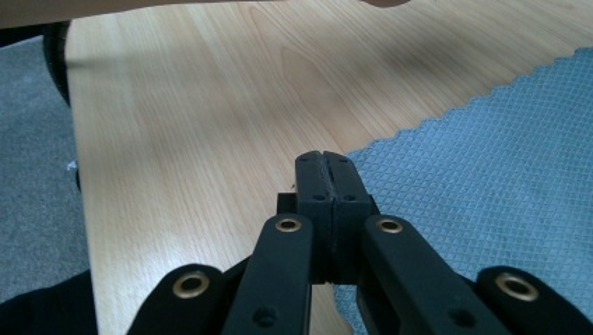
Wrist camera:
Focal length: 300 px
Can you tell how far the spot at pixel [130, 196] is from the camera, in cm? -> 15.1 cm
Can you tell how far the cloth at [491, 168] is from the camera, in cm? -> 15.9 cm
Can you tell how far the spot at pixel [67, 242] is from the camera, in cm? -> 70.2 cm
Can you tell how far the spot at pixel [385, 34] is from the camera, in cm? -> 22.4 cm
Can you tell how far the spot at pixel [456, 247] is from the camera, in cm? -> 12.3 cm
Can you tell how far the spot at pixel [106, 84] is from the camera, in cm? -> 19.5 cm
